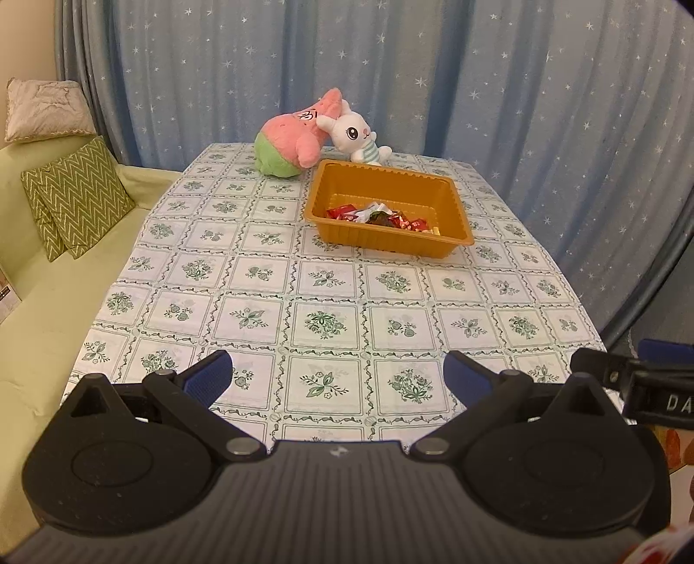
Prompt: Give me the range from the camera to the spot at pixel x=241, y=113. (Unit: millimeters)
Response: 967 millimeters

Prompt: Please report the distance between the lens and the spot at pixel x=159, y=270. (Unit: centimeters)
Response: 44.9 centimeters

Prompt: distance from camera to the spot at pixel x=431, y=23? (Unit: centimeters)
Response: 61.9 centimeters

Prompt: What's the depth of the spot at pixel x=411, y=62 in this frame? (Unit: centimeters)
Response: 71.4 centimeters

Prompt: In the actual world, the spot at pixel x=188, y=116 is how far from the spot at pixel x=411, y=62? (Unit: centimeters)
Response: 81.2 centimeters

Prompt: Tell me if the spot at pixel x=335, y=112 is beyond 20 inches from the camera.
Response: yes

